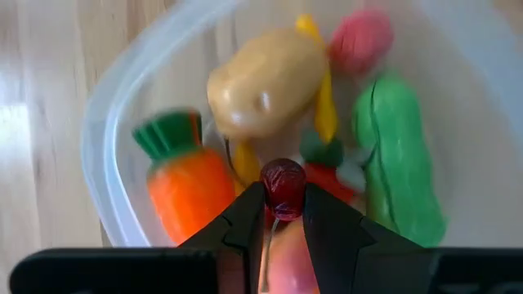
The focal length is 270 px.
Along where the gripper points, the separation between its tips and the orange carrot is 1.4 cm.
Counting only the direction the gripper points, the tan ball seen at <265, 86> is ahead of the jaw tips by 2.2 cm.
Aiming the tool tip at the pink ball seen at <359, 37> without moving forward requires 3.6 cm to the right and 6.3 cm up.
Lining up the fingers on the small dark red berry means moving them 0.3 cm to the left and 0.9 cm up.
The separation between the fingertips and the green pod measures 5.1 cm.
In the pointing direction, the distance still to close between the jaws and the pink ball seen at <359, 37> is 4.2 cm.
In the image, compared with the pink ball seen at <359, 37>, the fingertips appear lower.
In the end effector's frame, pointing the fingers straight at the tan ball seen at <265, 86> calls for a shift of 0.9 cm to the left and 4.2 cm up.
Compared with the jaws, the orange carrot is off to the left.
